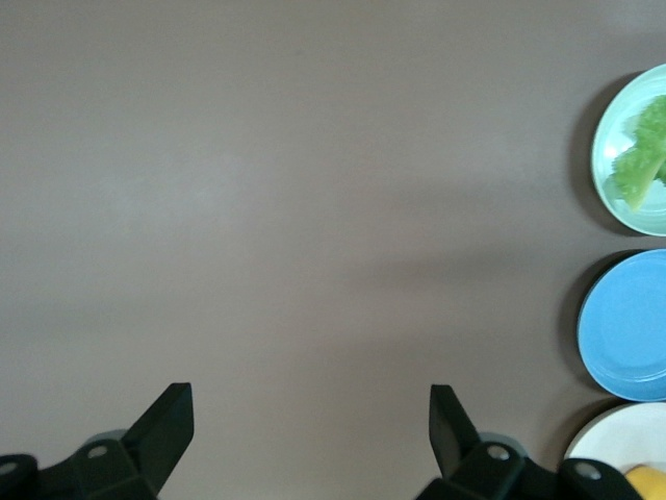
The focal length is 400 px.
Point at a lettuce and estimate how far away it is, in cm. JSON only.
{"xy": [641, 167], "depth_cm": 47.1}
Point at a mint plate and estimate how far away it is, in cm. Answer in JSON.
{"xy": [609, 198], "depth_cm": 47.5}
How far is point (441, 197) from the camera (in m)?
0.490
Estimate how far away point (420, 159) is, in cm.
48.3
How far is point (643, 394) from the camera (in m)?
0.514
